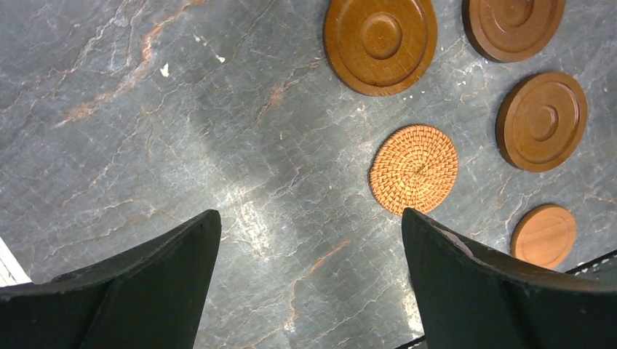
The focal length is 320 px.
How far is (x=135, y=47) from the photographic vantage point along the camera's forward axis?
258 millimetres

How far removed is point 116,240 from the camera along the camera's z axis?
0.955 feet

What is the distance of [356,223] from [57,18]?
1.033 feet

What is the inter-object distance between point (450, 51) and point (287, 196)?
0.717 ft

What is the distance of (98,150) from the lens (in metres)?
0.270

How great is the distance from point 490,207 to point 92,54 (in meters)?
0.426

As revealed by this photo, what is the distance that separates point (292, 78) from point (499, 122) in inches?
8.95

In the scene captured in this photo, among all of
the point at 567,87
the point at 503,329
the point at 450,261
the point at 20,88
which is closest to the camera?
the point at 503,329

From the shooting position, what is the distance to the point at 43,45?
0.245m

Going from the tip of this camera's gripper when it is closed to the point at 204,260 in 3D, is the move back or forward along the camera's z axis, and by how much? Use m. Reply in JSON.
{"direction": "back", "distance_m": 0.024}

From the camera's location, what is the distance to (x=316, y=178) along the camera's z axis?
316mm

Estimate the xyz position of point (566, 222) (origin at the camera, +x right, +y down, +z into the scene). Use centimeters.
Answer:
(31.5, 5.9, 38.8)

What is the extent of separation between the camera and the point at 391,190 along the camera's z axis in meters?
0.330

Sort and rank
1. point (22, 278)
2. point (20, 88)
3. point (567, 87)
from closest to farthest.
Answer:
point (20, 88)
point (22, 278)
point (567, 87)

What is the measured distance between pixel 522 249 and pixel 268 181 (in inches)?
12.72

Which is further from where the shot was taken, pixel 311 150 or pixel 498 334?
pixel 311 150

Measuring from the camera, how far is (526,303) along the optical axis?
2.45 inches

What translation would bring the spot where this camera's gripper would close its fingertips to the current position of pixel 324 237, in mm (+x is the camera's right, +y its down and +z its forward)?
(13, 47, 184)

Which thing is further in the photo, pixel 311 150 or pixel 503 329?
pixel 311 150

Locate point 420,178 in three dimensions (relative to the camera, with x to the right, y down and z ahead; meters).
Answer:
(0.114, 0.003, 0.333)

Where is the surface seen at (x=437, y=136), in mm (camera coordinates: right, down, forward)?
(129, -41, 326)

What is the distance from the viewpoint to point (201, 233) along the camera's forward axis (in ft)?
0.400

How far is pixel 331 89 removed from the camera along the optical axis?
298 millimetres

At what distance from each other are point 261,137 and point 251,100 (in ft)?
0.113

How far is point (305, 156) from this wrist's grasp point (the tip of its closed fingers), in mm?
164

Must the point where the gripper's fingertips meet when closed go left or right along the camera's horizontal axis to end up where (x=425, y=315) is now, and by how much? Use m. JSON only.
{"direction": "right", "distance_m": 0.044}

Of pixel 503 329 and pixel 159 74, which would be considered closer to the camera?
pixel 503 329
